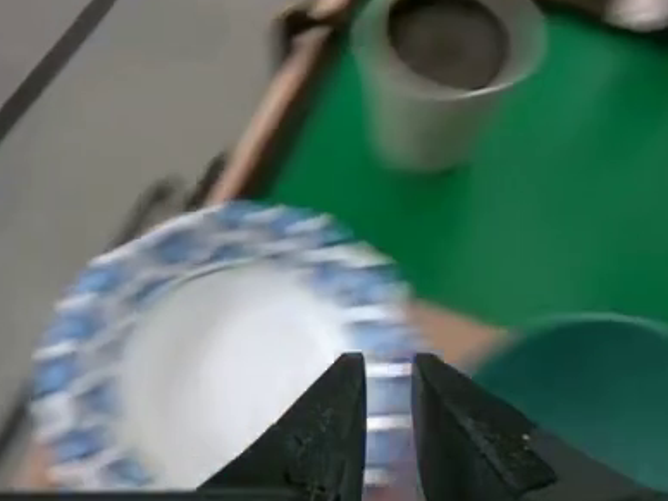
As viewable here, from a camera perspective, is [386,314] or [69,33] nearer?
[386,314]

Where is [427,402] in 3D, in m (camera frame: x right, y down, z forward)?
(0.015, 0.025, 0.089)

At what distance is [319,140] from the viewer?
575mm

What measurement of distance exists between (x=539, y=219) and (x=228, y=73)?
1.343 m

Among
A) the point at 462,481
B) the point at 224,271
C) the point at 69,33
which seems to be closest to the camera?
the point at 462,481

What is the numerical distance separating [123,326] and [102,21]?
5.729ft

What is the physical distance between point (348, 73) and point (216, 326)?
0.373m

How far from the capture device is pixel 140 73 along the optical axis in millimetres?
1678

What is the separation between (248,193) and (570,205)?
31.4cm

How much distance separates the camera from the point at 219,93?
1.649 m

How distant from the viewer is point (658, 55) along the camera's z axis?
62.5 centimetres

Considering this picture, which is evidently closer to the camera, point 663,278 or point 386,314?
point 386,314

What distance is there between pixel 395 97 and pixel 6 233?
133.4 centimetres

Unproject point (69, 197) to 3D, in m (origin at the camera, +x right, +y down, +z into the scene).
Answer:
(-0.706, -0.141, 1.499)

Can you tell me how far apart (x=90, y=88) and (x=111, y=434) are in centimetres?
159.7

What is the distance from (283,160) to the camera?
1.854 ft

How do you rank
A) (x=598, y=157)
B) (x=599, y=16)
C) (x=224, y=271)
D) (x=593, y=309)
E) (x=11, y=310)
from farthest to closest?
1. (x=11, y=310)
2. (x=599, y=16)
3. (x=598, y=157)
4. (x=593, y=309)
5. (x=224, y=271)

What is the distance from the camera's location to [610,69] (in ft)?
2.023

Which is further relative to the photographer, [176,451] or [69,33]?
[69,33]

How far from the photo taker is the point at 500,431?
0.233 feet

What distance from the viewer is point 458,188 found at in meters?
0.554

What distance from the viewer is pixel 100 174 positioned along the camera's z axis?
5.018 ft

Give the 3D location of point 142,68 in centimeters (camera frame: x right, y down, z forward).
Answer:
(-57.1, -54.1, 168.8)
